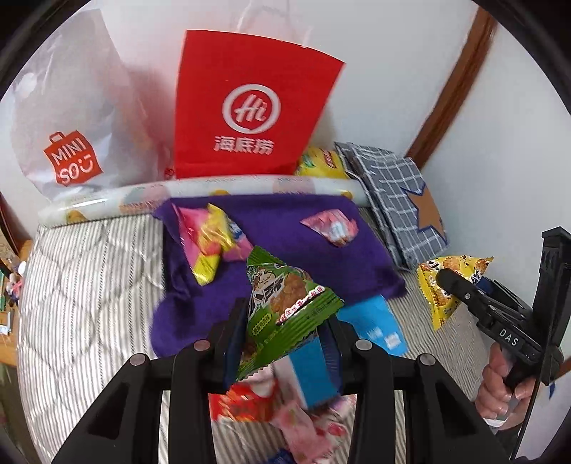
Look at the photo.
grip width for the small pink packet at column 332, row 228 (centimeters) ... 5.0
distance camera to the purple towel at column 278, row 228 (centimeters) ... 35.0
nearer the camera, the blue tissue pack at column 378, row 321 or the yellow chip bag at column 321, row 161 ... blue tissue pack
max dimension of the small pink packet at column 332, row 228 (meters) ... 0.072
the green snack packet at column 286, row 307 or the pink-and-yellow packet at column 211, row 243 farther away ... pink-and-yellow packet
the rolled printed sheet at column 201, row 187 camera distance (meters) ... 0.302
